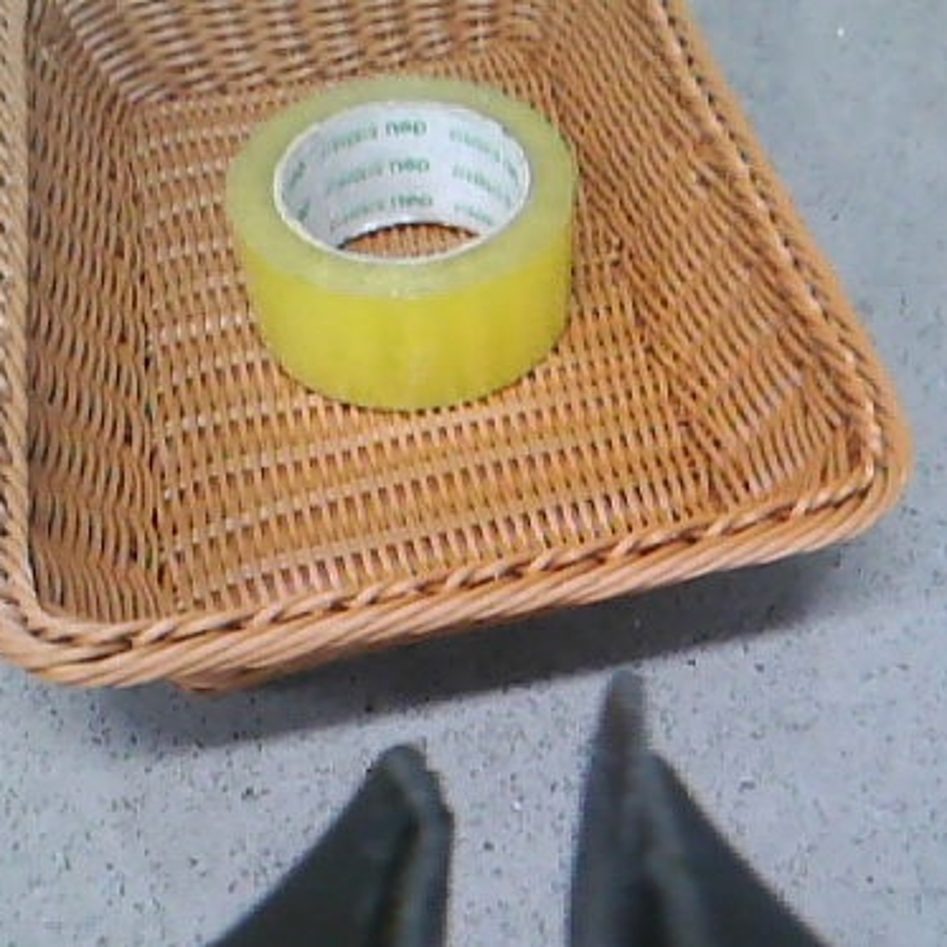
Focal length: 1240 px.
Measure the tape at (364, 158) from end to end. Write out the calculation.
Physical span ≈ 10.2 cm
Edges: (237, 242), (569, 242)
Apparent span = 569 − 237 = 332 px
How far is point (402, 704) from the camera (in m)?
0.36
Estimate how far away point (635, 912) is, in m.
0.09
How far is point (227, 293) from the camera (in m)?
0.45
